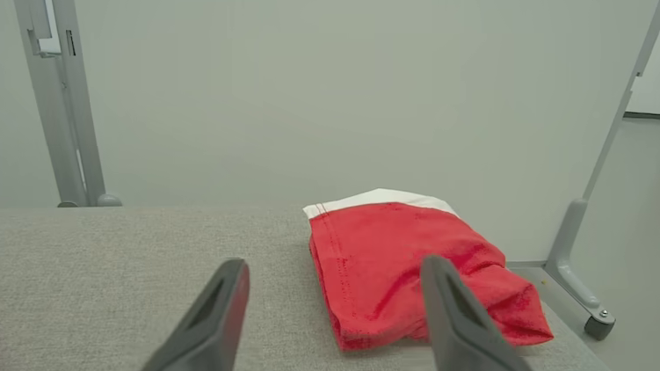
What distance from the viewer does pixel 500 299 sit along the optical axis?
0.971ft

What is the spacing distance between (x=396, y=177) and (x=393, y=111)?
4.67 inches

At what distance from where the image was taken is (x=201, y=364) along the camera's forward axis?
0.08 m

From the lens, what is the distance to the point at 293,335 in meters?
0.28

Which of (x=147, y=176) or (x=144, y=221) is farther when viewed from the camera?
(x=147, y=176)

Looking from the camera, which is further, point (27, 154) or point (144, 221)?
point (27, 154)

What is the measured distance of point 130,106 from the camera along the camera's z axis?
1.997ft

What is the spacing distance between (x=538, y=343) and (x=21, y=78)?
655 millimetres

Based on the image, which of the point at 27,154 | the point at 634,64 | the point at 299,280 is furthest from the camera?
the point at 634,64

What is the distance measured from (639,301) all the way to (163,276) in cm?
122.3

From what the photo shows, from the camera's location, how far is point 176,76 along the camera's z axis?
0.61 m

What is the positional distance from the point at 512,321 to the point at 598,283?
104.2 cm

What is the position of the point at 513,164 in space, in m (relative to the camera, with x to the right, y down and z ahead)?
(0.343, -0.036, 0.824)

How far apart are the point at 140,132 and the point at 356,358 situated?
1.632 ft

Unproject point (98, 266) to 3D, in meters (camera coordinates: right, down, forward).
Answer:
(-0.178, 0.062, 0.319)

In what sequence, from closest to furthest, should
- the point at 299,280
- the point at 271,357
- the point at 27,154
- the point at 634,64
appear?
the point at 271,357 → the point at 299,280 → the point at 27,154 → the point at 634,64

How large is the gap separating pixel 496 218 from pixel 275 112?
496 mm

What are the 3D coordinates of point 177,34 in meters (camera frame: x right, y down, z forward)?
(-0.202, -0.198, 0.589)

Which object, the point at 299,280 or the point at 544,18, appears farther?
the point at 544,18

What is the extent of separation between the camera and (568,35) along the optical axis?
0.74m

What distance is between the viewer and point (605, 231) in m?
1.43

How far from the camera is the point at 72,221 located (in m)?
0.38

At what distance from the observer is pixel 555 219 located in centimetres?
91.8
